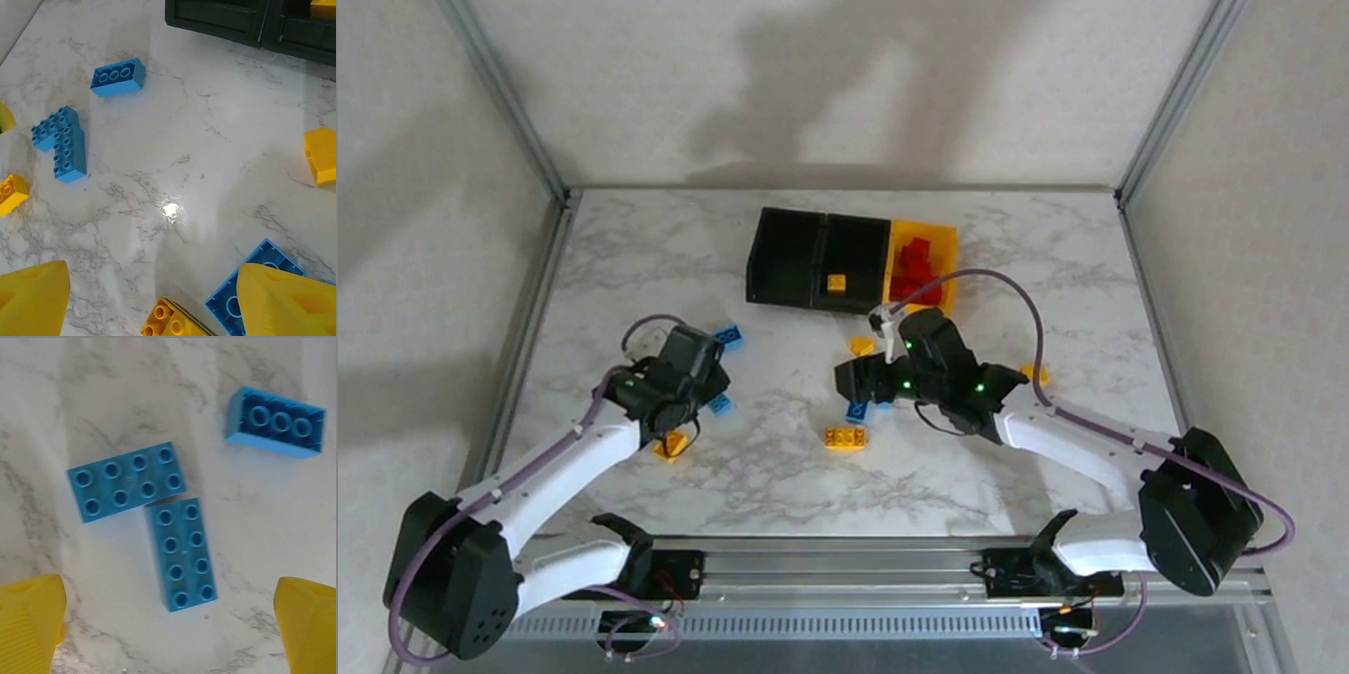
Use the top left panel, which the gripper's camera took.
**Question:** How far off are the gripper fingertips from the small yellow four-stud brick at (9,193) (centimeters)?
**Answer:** 30.6

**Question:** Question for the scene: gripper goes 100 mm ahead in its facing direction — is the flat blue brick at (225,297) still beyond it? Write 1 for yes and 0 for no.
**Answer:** 0

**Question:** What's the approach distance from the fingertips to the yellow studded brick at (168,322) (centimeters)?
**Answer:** 6.9

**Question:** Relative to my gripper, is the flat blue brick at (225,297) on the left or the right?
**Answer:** right

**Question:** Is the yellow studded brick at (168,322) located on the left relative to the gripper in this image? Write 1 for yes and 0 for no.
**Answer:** 0

